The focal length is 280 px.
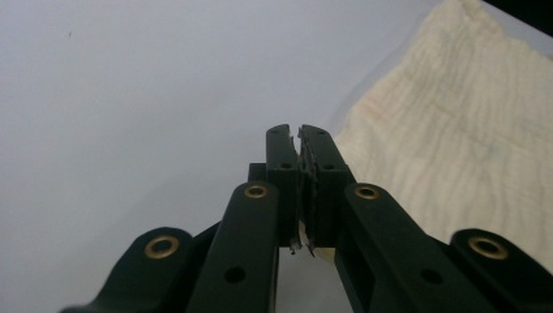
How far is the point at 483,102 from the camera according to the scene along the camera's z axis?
0.211 metres

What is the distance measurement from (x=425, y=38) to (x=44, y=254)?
0.295 metres

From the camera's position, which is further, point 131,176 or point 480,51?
point 480,51

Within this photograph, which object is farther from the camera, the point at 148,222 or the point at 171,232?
the point at 148,222

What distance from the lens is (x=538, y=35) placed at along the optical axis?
28.5cm

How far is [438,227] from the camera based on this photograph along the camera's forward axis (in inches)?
6.20

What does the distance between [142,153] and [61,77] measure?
7.6 centimetres

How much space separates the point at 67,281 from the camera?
116 millimetres

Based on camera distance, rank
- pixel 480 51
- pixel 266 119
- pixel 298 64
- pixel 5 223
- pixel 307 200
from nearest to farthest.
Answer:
pixel 307 200 < pixel 5 223 < pixel 266 119 < pixel 298 64 < pixel 480 51

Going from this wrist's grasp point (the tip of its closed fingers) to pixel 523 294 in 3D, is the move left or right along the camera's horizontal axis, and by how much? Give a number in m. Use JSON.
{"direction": "right", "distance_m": 0.035}

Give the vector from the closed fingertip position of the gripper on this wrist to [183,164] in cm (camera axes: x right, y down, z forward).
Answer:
(-6.0, 0.3, 4.1)

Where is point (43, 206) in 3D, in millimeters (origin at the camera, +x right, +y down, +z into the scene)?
(-108, 23, 130)

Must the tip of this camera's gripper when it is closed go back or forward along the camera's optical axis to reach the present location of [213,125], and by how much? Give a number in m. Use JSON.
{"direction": "forward", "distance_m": 0.057}

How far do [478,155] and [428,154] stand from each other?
0.122ft

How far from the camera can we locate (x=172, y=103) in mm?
173

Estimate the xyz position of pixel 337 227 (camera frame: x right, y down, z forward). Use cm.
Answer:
(1.8, 2.2, 8.7)

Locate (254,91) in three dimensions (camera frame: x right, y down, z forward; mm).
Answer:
(-14, -43, 188)

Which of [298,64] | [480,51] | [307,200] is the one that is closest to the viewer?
[307,200]

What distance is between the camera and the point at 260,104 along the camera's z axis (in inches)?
7.22

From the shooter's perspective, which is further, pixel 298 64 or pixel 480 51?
pixel 480 51

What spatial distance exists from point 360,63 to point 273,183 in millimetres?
170

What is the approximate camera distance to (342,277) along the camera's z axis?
0.082 m

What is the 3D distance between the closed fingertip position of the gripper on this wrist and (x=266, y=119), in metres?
0.073

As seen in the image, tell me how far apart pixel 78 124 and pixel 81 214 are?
0.054 metres

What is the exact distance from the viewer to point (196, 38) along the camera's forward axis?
8.15 inches

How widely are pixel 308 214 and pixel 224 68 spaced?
0.139 metres

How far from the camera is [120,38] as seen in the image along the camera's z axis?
0.196 m
